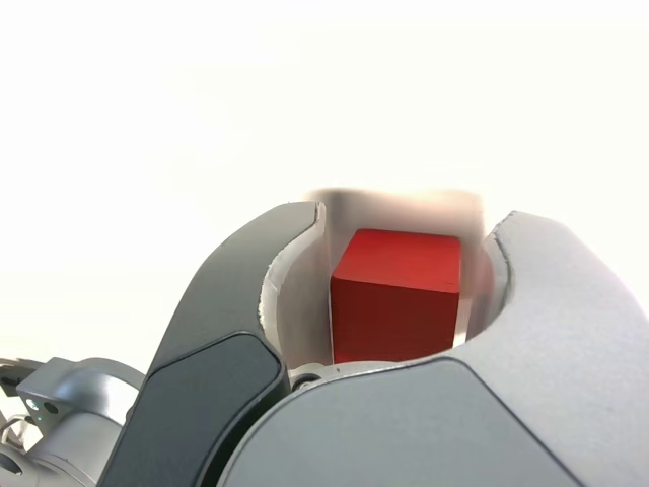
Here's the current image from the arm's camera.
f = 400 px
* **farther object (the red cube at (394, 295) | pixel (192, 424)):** red cube at (394, 295)
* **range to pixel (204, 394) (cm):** 6.5
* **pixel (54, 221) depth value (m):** 0.220
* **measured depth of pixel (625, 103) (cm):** 11.7
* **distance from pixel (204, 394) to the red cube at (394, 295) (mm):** 68
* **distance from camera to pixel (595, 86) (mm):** 116
